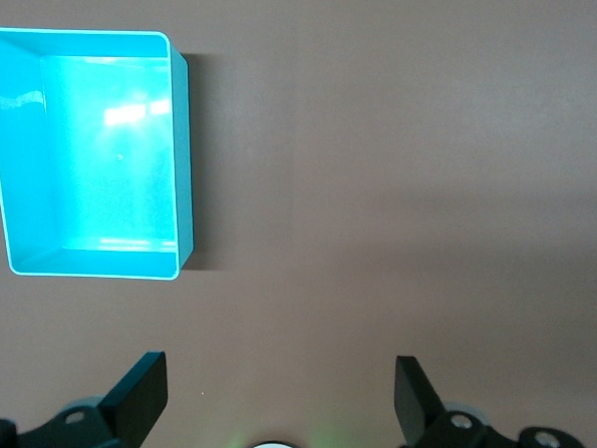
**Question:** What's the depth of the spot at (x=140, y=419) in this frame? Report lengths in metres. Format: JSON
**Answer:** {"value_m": 0.129}

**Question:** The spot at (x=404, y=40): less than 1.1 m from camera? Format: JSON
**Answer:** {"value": true}

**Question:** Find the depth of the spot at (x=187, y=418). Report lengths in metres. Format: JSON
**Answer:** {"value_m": 0.700}

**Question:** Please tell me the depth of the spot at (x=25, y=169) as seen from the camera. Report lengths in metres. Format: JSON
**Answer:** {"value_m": 0.568}

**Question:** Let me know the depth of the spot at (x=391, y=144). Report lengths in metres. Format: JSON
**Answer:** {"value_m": 0.594}

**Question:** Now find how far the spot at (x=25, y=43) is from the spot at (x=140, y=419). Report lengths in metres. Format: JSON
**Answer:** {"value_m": 0.587}

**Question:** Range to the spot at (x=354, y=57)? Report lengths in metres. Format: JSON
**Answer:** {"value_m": 0.571}

